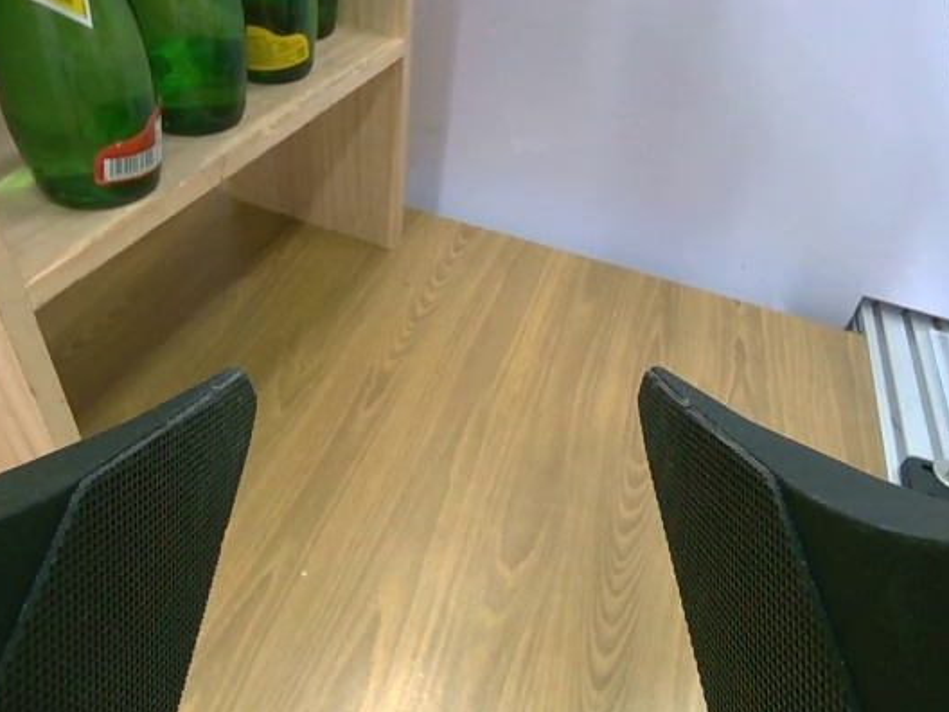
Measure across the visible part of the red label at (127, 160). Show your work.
Real size ≈ 3.9 cm
Endpoints: (97, 184), (160, 135)
Size in pixels = √((160 - 97)² + (184 - 135)²) = 80 px
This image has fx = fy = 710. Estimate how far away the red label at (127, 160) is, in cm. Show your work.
Distance from the camera = focal length × real size / size in pixels = 710 × 3.9 / 80 = 34.6 cm
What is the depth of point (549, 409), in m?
0.570
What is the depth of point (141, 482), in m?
0.100
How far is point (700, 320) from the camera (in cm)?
67.8
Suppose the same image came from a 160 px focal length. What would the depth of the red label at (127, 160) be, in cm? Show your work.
Distance from the camera = focal length × real size / size in pixels = 160 × 3.9 / 80 = 7.8 cm
